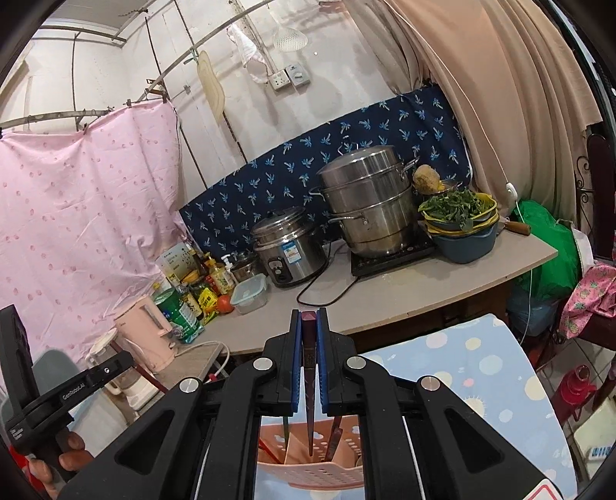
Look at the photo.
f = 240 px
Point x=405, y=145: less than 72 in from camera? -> Yes.
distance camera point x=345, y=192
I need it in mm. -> Somewhere near 666 mm.
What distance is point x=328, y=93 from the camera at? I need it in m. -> Close to 0.929 m.
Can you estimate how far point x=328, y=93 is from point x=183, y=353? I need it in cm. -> About 125.4 cm, straight-line.
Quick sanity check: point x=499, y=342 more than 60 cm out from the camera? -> No.
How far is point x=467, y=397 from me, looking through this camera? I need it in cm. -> About 28.6 cm from the camera.
